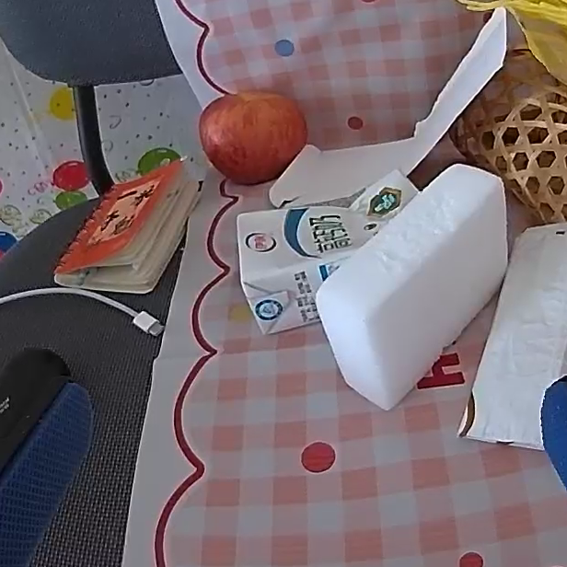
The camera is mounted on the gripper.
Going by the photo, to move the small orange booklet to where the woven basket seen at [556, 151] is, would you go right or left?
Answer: right
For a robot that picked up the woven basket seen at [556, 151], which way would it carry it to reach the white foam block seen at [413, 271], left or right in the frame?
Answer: left
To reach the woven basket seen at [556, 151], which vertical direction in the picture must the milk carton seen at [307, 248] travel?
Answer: up
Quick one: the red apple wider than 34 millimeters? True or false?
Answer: true
